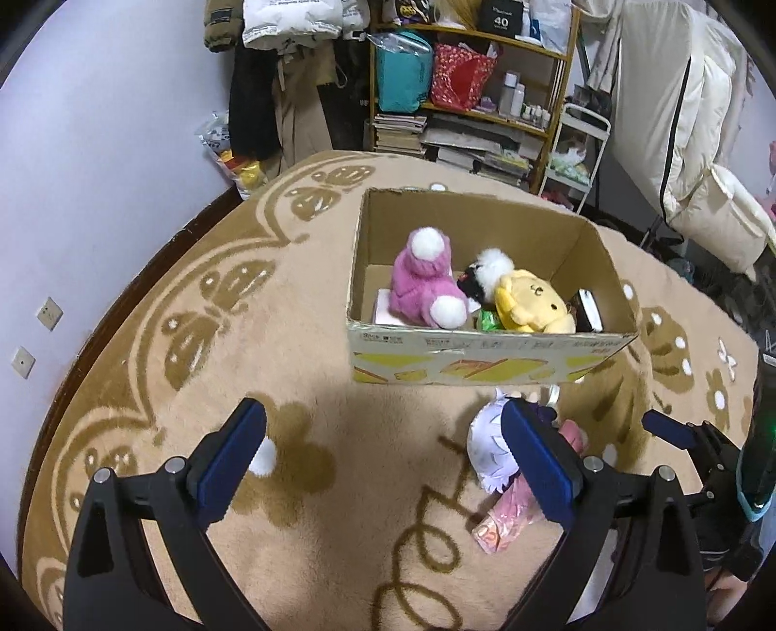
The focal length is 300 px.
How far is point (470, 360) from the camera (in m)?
0.221
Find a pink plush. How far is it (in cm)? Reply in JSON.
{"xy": [422, 282], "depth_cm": 18.7}
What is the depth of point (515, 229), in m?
0.283
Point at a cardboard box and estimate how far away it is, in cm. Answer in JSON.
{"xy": [485, 364], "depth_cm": 22.7}
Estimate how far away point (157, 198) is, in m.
0.817
